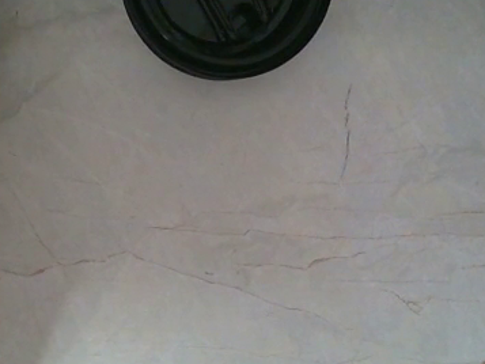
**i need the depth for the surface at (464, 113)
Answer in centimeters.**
26.5

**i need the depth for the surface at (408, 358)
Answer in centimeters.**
26.7

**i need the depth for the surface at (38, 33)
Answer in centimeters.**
26.3

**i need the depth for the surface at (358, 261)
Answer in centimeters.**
26.6

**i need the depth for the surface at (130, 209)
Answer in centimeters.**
26.5

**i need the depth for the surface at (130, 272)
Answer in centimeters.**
26.6

